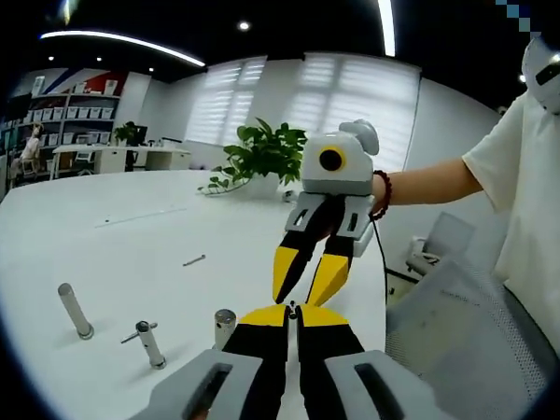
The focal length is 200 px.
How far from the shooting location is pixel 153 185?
0.68 m

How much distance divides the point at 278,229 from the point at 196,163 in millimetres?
3552

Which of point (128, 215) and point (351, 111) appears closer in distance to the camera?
point (128, 215)

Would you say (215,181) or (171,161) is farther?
(171,161)

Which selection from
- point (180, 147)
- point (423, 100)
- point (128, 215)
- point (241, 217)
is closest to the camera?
point (128, 215)

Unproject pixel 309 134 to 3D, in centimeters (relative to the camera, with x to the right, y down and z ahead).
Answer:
(38.3, -100.4, 247.9)

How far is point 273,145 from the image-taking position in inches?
31.58

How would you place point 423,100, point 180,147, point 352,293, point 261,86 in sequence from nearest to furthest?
point 352,293 → point 423,100 → point 261,86 → point 180,147

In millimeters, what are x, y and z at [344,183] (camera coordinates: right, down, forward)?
(65, -27, 190)

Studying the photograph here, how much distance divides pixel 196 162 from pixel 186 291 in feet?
12.47

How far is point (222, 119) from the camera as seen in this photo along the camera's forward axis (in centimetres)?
320.3

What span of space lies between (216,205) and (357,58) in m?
2.82

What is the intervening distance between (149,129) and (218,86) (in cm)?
243.5

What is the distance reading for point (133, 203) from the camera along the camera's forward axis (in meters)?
0.46

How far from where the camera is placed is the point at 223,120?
10.468 feet

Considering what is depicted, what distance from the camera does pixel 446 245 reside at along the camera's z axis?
150.2cm

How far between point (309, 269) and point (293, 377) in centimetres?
25.1

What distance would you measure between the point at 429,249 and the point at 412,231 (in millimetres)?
354

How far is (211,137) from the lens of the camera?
335.0cm

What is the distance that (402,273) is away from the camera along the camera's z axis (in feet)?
6.70

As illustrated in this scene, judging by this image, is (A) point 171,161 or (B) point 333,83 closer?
(B) point 333,83

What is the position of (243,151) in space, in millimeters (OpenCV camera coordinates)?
(-154, -242, 786)

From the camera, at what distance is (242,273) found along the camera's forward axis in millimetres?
324
